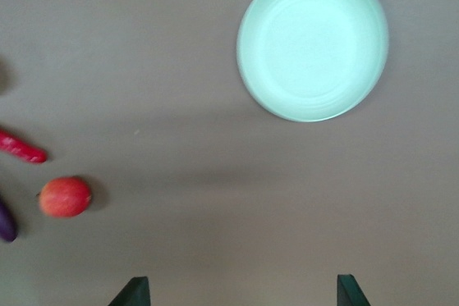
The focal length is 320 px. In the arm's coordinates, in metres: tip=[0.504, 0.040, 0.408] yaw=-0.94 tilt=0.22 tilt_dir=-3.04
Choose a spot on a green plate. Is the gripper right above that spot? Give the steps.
Green plate: pixel (311, 43)
Going straight down, the gripper lands at: (282, 129)
Error right in the image ≈ 0.045 m
Error up in the image ≈ 0.142 m
Image right, in the arm's axes = (cos(yaw), sin(yaw)) = (cos(-0.94), sin(-0.94)) = (0.590, -0.808)
Image up, in the arm's axes = (-sin(yaw), cos(yaw)) = (0.808, 0.590)
Move = error right × image right + error up × image up = 0.045 × (0.590, -0.808) + 0.142 × (0.808, 0.590) = (0.141, 0.047) m
Target = tip + move = (0.504, 0.040) + (0.141, 0.047) = (0.645, 0.087) m
Distance to move = √(0.141² + 0.047²) = 0.149 m
Lined up (within 0.02 m)? 0.149 ≥ 0.02, so no
